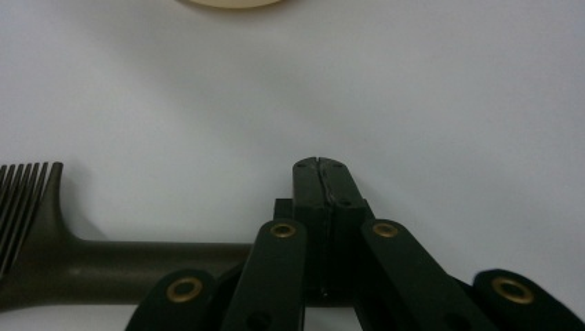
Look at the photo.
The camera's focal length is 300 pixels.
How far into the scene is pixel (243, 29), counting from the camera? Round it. 5 in
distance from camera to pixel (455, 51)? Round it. 6 in
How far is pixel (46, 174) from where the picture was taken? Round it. 4 in
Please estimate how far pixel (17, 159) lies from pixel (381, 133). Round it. 6 in
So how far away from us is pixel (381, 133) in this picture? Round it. 5 in
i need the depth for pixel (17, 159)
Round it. 4 in
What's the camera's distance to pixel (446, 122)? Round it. 5 in
